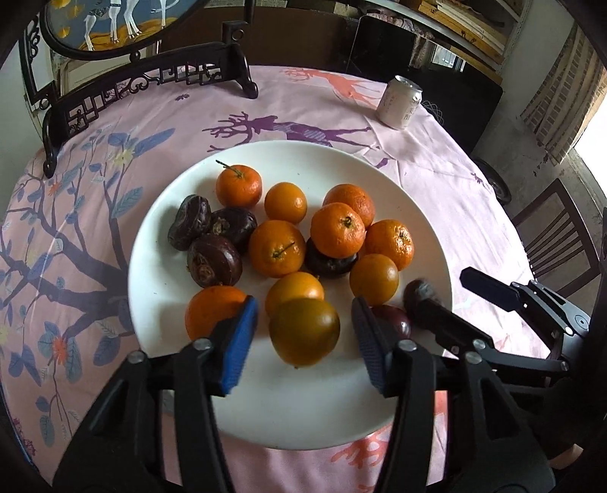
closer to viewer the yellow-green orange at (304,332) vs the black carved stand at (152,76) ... The yellow-green orange.
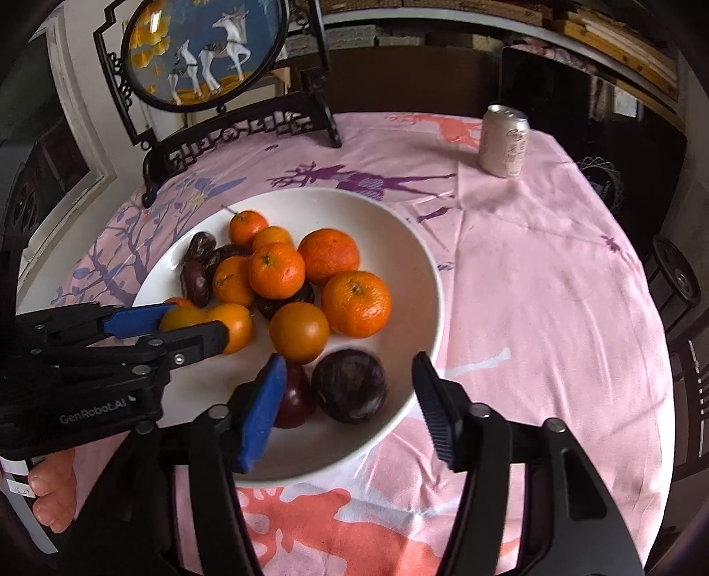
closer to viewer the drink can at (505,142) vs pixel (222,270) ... Pixel (222,270).
